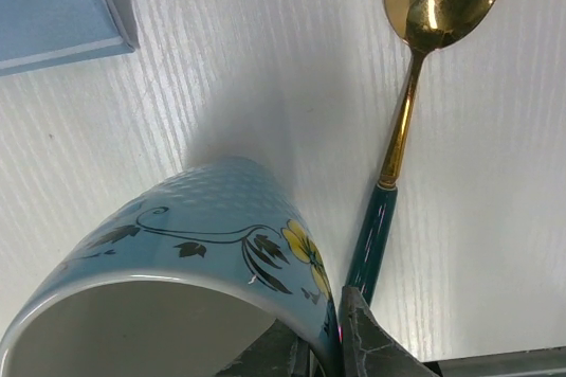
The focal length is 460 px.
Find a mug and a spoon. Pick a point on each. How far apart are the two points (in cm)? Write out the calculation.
Mug: pixel (198, 266), depth ≈ 9.7 cm
Spoon: pixel (435, 15), depth ≈ 15.8 cm
Gap across the image ≈ 10.6 cm
Depth gap = 15.8 - 9.7 = 6.1 cm
Straight-line distance = √(gap across the image² + depth gap²) = √(10.6² + 6.1²) = 12.2 cm
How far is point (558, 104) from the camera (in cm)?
18.7
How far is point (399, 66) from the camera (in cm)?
17.7
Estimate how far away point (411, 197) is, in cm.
20.9
